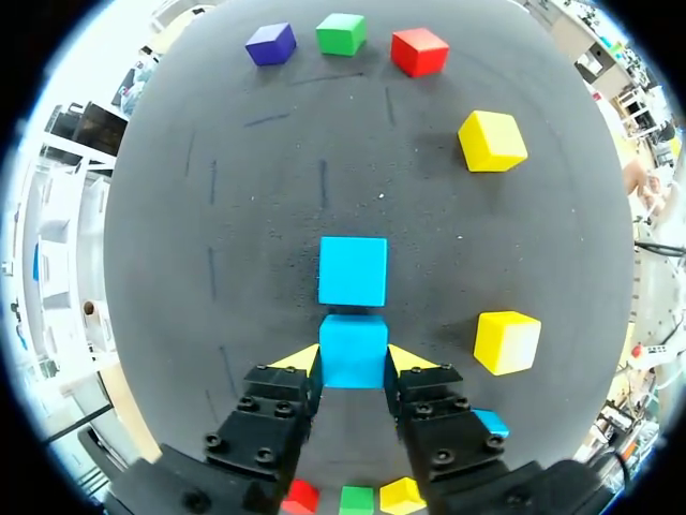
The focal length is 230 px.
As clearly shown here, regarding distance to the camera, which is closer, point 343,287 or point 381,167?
point 343,287

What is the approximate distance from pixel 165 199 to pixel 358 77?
18.5cm

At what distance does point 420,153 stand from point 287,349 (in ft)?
0.487

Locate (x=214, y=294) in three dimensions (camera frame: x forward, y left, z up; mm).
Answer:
(135, 96, -22)

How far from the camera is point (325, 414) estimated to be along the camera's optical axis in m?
0.131

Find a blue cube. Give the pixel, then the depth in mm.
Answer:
(354, 340), 97 mm

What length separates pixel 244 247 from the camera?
133 mm

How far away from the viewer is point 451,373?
74 millimetres

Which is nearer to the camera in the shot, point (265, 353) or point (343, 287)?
point (343, 287)

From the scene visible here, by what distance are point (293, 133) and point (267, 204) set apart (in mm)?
52

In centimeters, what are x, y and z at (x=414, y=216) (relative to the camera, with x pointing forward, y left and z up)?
(12.6, -3.5, 2.7)

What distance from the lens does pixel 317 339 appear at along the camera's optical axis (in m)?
0.130

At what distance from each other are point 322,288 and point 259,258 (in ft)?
0.187

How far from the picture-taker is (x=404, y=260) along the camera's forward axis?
126mm

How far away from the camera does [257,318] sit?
0.133 m

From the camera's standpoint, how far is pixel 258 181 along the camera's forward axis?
132 millimetres

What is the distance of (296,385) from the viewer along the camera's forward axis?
0.228 feet
